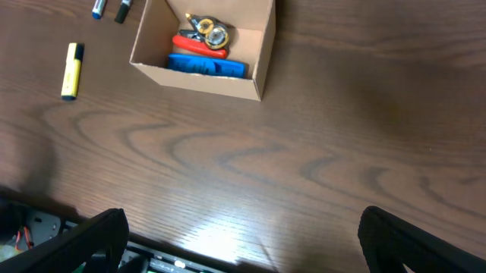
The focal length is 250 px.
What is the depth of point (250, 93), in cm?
38.8
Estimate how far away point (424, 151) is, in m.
0.369
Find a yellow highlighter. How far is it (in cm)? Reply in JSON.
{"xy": [71, 71], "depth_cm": 47.6}
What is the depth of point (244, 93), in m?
0.395
